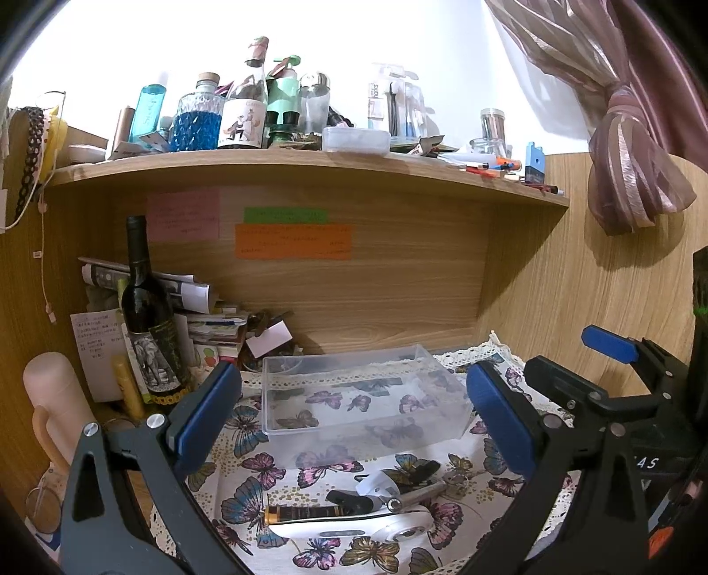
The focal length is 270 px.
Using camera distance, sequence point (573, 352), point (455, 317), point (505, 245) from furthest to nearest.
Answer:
point (455, 317) > point (505, 245) > point (573, 352)

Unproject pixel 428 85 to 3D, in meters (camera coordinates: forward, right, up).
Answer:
(0.453, 0.159, 0.433)

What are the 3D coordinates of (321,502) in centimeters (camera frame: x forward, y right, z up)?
(22.2, -3.5, -23.0)

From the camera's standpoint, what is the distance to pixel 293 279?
1.568 ft

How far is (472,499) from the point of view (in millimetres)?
215

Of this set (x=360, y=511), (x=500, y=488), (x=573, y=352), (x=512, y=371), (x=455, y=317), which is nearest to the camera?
(x=360, y=511)

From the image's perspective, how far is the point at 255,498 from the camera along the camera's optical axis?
0.210m

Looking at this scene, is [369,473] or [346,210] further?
[346,210]

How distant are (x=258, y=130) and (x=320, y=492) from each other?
0.396m

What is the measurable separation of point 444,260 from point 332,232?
24.1cm

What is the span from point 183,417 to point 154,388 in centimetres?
29.8

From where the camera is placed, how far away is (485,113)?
426 mm

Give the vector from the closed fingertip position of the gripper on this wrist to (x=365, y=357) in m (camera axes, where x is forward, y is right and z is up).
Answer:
(0.298, 0.018, -0.080)

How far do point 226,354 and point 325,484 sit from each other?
235mm

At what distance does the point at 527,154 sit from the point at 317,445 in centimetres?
54.0

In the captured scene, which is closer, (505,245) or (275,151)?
(275,151)

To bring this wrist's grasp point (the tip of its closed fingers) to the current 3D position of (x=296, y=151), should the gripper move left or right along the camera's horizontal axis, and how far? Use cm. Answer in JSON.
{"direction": "left", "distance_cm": 5.3}

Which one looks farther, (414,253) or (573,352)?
(414,253)

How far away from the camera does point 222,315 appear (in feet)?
1.247

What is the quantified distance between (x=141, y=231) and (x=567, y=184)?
24.63 inches

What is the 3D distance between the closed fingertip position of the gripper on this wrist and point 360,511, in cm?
18.9

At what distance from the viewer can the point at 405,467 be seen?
0.273 m

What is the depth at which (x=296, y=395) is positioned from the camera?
1.328ft

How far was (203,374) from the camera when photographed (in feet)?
1.150

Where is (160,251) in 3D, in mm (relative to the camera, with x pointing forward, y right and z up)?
(395, -347, 62)

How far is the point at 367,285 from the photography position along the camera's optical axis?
51.7cm

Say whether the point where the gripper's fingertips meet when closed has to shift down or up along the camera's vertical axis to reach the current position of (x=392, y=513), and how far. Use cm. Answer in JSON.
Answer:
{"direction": "down", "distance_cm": 17.4}
